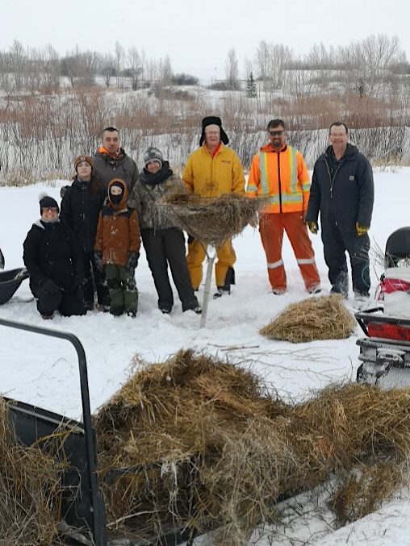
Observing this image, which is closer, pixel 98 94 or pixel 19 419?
pixel 19 419

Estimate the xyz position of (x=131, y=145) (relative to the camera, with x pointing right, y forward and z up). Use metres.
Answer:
(-2.39, 22.39, 4.16)

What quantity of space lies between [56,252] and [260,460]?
441cm

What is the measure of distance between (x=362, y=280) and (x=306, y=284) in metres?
0.76

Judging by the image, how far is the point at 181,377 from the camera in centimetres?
394

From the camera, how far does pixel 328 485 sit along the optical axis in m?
3.46

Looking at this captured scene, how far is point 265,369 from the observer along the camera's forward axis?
520cm

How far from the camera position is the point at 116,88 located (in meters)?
33.2

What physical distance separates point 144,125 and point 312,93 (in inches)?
368

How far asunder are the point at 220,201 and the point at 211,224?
23cm

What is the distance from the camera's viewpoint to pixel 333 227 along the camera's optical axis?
7492 millimetres

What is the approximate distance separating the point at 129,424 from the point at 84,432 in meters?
0.82

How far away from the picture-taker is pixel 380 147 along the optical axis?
973 inches

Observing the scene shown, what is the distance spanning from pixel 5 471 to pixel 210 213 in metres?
3.63

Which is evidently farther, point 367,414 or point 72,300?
point 72,300

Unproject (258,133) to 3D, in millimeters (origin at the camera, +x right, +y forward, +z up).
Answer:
(1844, 23562, 4798)

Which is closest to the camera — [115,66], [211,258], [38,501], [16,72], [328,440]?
[38,501]

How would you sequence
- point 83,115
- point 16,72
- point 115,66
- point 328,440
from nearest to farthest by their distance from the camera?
point 328,440 < point 83,115 < point 16,72 < point 115,66

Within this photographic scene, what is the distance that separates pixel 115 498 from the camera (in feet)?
9.96

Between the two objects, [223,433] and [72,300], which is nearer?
[223,433]

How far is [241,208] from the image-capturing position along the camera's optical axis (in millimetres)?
6320

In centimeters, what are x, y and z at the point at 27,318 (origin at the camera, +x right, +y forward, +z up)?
(-184, 707, -47)

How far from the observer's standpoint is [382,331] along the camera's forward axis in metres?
4.13
